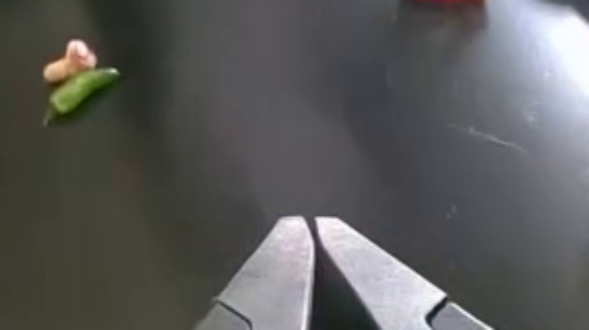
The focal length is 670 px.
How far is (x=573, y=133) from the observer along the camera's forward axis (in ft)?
1.265

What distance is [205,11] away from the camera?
0.520 metres

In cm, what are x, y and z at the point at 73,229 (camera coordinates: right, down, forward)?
(-11.3, 3.3, 34.0)

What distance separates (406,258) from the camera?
318 mm

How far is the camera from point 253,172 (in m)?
0.369

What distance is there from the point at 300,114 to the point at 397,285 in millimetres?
332

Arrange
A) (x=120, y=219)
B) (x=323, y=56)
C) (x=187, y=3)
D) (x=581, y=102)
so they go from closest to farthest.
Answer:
(x=120, y=219) < (x=581, y=102) < (x=323, y=56) < (x=187, y=3)

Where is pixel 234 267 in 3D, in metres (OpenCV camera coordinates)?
(-0.029, 0.048, 0.317)

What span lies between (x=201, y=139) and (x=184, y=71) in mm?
78

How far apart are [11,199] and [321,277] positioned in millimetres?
313

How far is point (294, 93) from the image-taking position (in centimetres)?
42.5

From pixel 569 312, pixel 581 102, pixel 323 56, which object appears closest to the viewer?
pixel 569 312

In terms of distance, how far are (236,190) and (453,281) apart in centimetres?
12.0

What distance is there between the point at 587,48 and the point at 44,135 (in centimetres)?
35.7

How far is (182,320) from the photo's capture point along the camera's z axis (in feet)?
0.969

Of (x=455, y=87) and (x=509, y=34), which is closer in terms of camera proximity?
(x=455, y=87)

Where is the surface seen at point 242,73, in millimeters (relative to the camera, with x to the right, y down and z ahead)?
(-35, -62, 447)

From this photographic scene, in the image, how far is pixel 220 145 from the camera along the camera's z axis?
0.388 m

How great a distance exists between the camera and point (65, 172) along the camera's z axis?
0.375 metres

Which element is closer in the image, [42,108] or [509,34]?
[42,108]

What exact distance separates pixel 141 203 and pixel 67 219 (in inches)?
1.54

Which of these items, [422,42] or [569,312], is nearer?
[569,312]

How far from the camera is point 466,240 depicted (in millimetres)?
326
